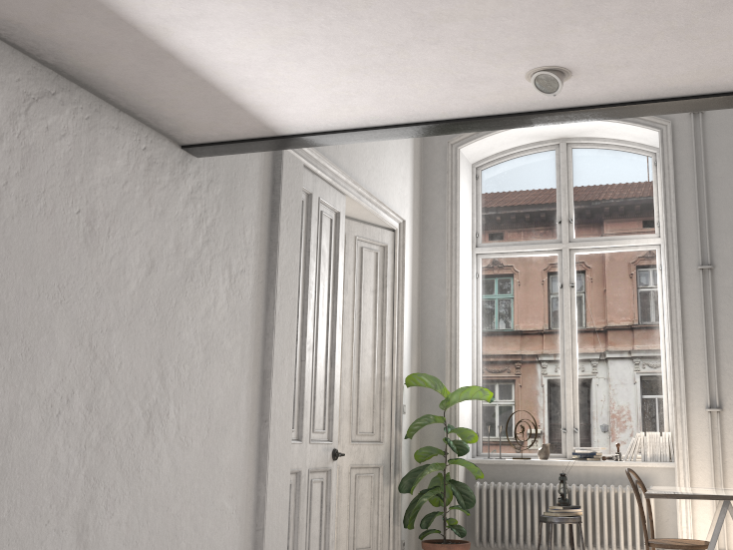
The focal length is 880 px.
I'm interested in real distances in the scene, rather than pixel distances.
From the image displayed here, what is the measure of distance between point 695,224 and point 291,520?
415cm

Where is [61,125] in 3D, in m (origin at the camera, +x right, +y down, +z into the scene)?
(-1.20, -0.59, 3.55)

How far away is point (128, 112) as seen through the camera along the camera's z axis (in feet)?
12.9

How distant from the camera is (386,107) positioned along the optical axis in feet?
12.3

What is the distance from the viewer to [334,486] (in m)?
6.02

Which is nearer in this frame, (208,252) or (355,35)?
(355,35)

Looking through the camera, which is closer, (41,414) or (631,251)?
(41,414)

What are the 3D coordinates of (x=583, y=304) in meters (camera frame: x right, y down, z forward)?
(1.98, 0.27, 7.96)

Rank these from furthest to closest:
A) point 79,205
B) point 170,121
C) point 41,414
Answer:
point 170,121 > point 79,205 > point 41,414

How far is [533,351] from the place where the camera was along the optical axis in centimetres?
805

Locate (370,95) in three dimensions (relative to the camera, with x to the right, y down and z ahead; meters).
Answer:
(0.02, -0.74, 3.64)

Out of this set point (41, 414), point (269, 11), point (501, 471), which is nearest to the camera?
point (269, 11)

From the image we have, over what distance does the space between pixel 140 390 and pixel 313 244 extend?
2109 millimetres

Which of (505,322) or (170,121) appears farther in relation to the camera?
(505,322)

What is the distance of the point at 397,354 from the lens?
7.29m

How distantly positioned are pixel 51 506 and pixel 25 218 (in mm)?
1084

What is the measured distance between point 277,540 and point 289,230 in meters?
1.82

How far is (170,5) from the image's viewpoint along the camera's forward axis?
2.94 meters

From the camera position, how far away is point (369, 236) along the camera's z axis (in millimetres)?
7188

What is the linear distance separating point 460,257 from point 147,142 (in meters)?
4.30

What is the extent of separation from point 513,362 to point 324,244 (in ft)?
9.15

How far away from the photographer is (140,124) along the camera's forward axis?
159 inches

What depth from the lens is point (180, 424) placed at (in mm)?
4260
